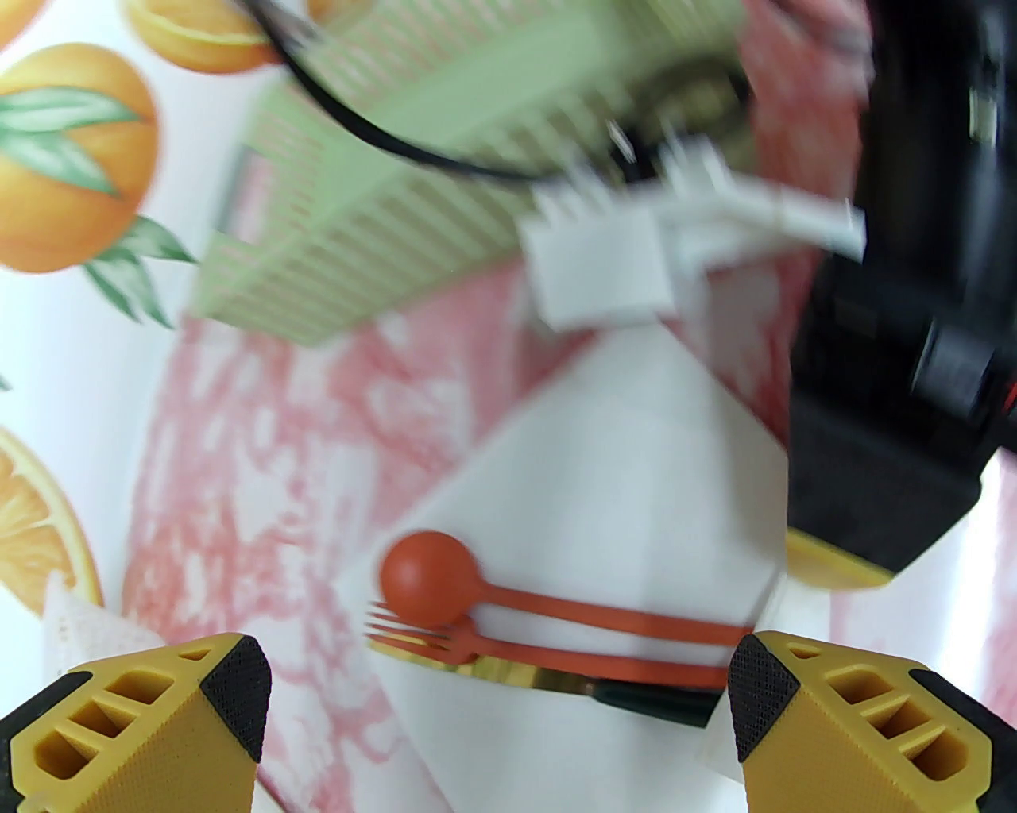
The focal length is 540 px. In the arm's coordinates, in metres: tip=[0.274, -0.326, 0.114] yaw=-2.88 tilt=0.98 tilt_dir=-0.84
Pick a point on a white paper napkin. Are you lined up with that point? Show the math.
White paper napkin: pixel (636, 476)
Where the gripper would land, going straight down: (633, 624)
Offset right in the image ≈ 0.004 m
Offset up in the image ≈ 0.055 m
Image right, in the arm's axes = (cos(yaw), sin(yaw)) = (cos(-2.88), sin(-2.88)) = (-0.966, -0.259)
Image up, in the arm's axes = (-sin(yaw), cos(yaw)) = (0.259, -0.966)
Move = offset right * image right + offset up * image up = 0.004 * (-0.966, -0.259) + 0.055 * (0.259, -0.966) = (0.010, -0.054) m
Target = tip + move = (0.274, -0.326) + (0.010, -0.054) = (0.284, -0.380) m
Distance to move = sqrt(0.010^2 + (-0.054)^2) = 0.055 m
Lined up (within 0.02 m)? 0.055 >= 0.02, so no
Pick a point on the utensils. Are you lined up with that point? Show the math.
Utensils: pixel (562, 609)
Where the gripper would land, going straight down: (633, 624)
Offset right in the image ≈ -0.027 m
Offset up in the image ≈ 0.007 m
Image right, in the arm's axes = (cos(yaw), sin(yaw)) = (cos(-2.88), sin(-2.88)) = (-0.966, -0.259)
Image up, in the arm's axes = (-sin(yaw), cos(yaw)) = (0.259, -0.966)
Move = offset right * image right + offset up * image up = -0.027 * (-0.966, -0.259) + 0.007 * (0.259, -0.966) = (0.028, 0.000) m
Target = tip + move = (0.274, -0.326) + (0.028, 0.000) = (0.302, -0.326) m
Distance to move = sqrt(0.028^2 + 0.000^2) = 0.028 m
Lined up (within 0.02 m)? 0.028 >= 0.02, so no
